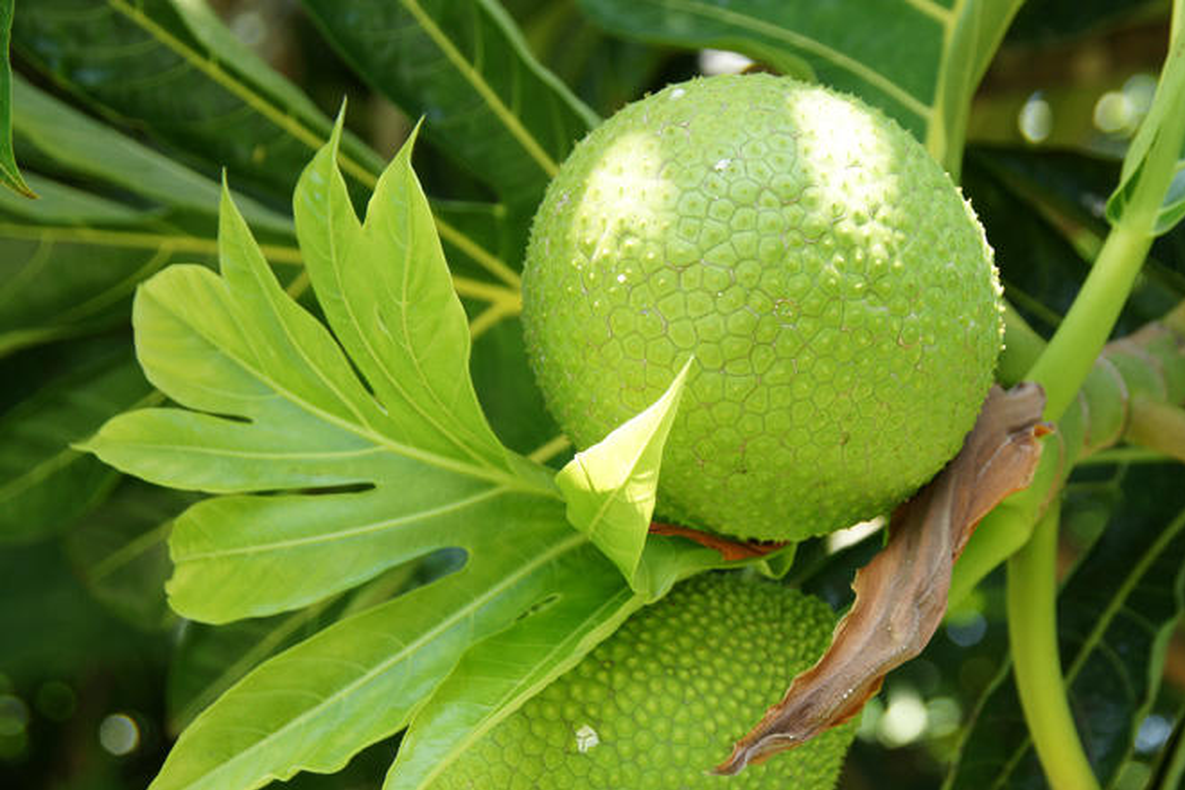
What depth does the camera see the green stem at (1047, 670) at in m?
roughly 0.737 meters
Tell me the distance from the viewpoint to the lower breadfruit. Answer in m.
roughly 0.647 meters
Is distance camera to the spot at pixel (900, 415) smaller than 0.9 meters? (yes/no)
yes
